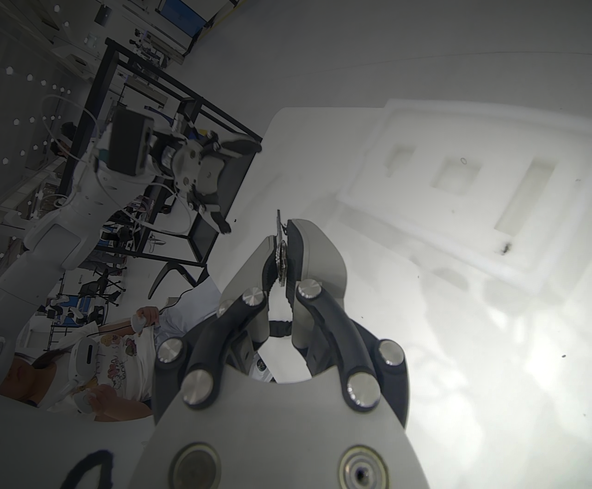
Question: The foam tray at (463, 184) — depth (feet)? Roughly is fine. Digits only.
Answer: 1

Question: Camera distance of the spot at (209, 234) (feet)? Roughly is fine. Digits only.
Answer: 4

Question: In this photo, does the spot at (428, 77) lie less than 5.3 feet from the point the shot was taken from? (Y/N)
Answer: Y.

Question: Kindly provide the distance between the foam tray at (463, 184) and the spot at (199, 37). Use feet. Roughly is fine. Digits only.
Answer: 19

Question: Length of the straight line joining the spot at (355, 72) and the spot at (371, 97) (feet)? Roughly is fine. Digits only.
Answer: 1

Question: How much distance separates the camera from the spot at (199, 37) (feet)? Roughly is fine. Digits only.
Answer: 14

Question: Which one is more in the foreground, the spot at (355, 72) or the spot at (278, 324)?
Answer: spot at (278, 324)

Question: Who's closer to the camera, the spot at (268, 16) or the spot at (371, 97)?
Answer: spot at (371, 97)

